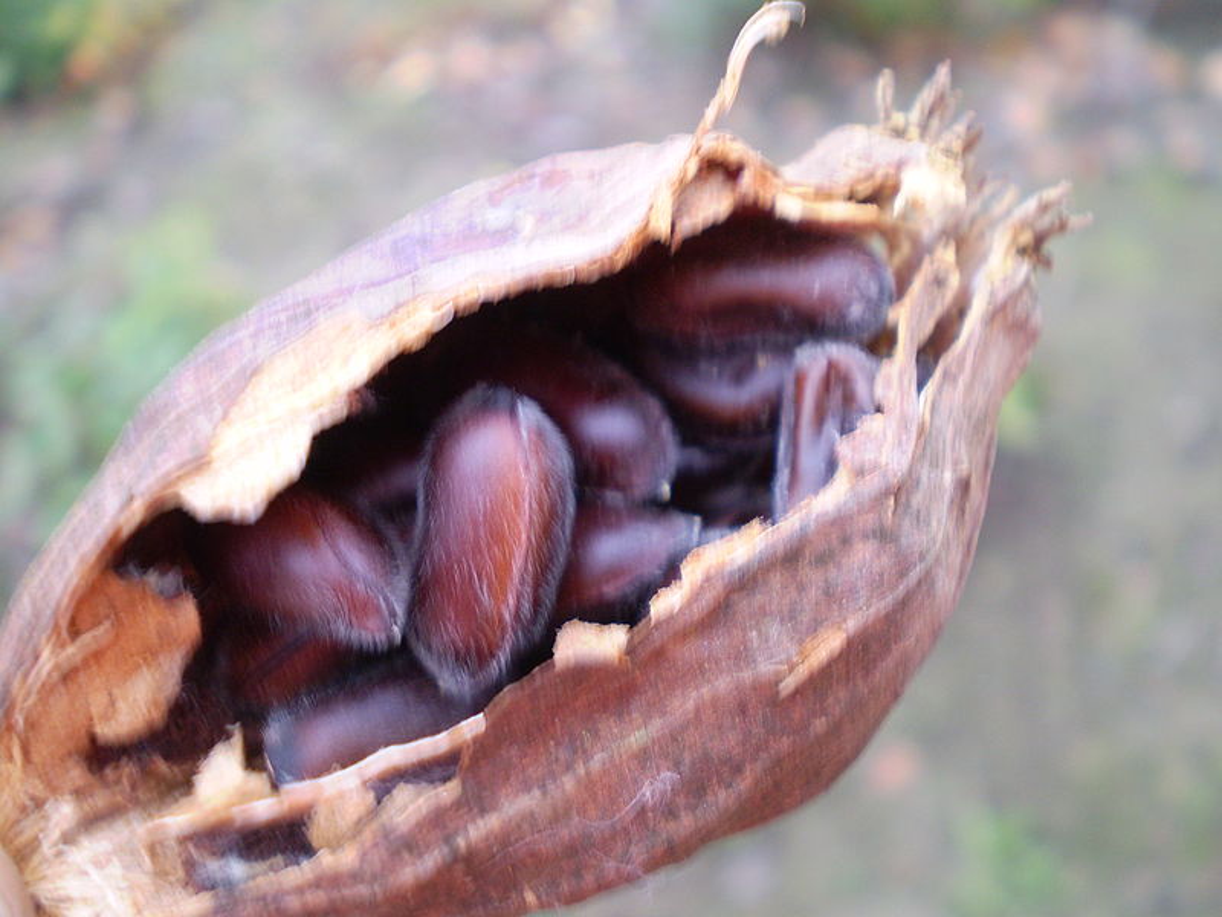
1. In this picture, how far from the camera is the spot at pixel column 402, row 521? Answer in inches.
roughly 2.4 in
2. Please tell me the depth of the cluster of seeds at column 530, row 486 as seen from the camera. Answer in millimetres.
roughly 57 mm
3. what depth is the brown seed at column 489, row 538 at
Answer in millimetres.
roughly 56 mm
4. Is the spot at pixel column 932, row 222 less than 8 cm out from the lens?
yes
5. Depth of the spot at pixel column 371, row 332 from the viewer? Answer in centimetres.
roughly 5.5 cm
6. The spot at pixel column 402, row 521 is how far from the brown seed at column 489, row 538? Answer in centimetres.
roughly 0.5 cm
